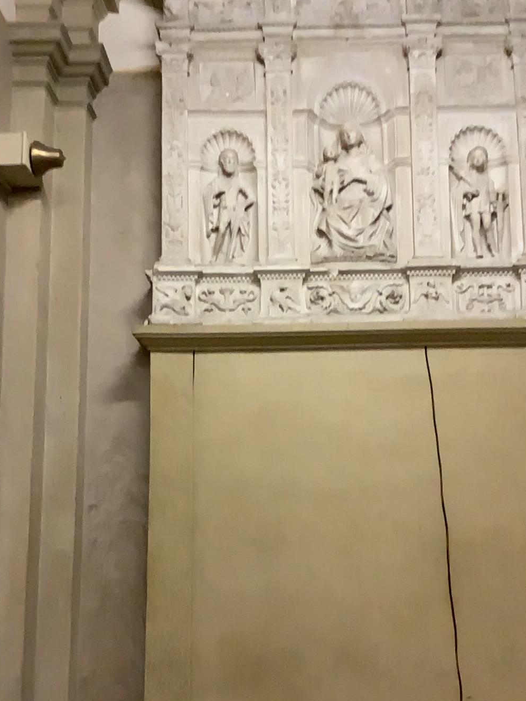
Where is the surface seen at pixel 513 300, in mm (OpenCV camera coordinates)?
(1299, -261, 4370)

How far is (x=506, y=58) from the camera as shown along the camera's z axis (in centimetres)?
476

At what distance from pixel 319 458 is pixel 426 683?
1191 millimetres

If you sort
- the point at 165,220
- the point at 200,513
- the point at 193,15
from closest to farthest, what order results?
the point at 200,513, the point at 165,220, the point at 193,15

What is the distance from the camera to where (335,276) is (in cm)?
446

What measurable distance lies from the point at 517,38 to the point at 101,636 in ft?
13.0

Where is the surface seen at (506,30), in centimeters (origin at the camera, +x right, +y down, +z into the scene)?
(136, -178, 479)

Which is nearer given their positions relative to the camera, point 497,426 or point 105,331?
point 497,426

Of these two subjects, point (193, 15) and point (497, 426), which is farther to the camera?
point (193, 15)

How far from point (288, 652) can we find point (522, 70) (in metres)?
3.36

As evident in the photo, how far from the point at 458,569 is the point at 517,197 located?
1.98m

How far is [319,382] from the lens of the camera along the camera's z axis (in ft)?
14.1

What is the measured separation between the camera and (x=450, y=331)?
4.31 meters

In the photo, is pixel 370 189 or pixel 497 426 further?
pixel 370 189

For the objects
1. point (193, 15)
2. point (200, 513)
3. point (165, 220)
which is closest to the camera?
point (200, 513)

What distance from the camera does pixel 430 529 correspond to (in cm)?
411

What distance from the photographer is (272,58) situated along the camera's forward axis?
15.8ft

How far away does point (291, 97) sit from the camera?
4.74 m

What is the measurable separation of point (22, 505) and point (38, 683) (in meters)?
0.87

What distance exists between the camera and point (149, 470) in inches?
168

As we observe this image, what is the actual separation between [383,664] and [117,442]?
178 cm

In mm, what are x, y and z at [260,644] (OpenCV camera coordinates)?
(-13, 1424, 4025)

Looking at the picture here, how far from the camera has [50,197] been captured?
4.62 meters
